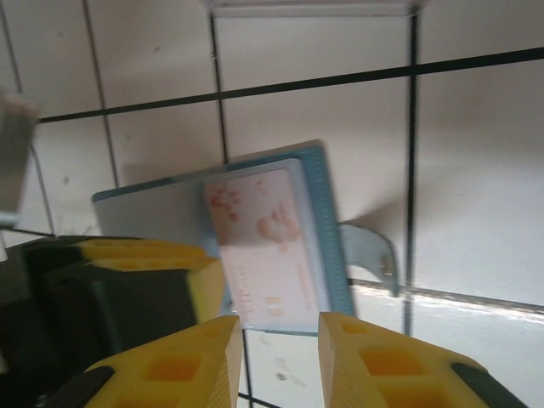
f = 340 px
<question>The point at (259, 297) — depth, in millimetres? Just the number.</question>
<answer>196</answer>
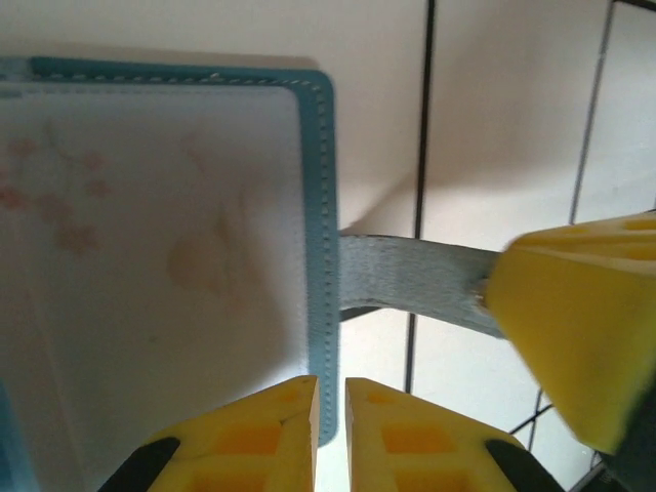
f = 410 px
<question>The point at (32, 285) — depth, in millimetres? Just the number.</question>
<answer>74</answer>
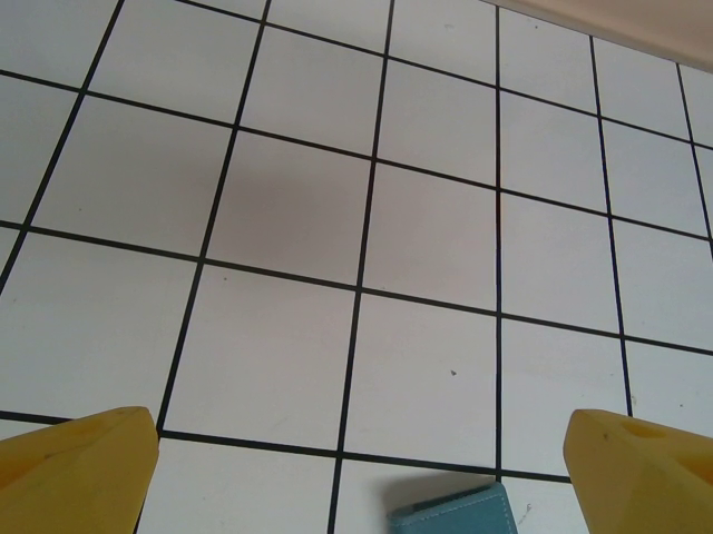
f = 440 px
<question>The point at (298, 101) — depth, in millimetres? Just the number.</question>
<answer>324</answer>
